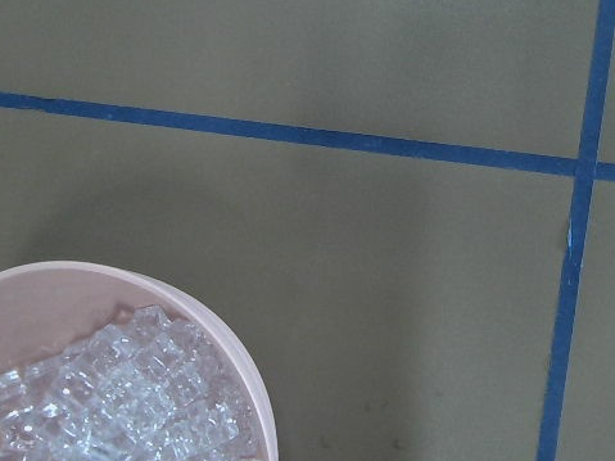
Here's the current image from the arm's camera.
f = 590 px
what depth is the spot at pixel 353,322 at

14 inches

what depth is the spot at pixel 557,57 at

13 inches

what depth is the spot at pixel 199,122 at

15 inches

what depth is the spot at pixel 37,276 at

12 inches

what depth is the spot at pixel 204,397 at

13 inches

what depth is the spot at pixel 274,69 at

14 inches

